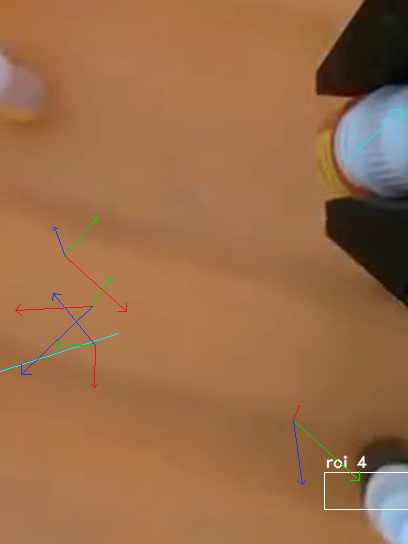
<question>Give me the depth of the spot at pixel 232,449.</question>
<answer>206 mm</answer>
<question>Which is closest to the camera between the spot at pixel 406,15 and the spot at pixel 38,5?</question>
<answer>the spot at pixel 406,15</answer>
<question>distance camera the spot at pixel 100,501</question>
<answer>214 mm</answer>
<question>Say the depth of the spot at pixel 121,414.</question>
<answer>213 mm</answer>
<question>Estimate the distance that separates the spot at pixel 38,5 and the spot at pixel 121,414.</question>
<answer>136 mm</answer>
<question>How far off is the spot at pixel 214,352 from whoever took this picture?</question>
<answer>207 mm</answer>
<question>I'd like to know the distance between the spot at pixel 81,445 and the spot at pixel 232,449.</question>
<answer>48 mm</answer>
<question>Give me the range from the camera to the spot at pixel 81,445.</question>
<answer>215 mm</answer>
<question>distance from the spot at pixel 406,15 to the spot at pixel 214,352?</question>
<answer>148 mm</answer>
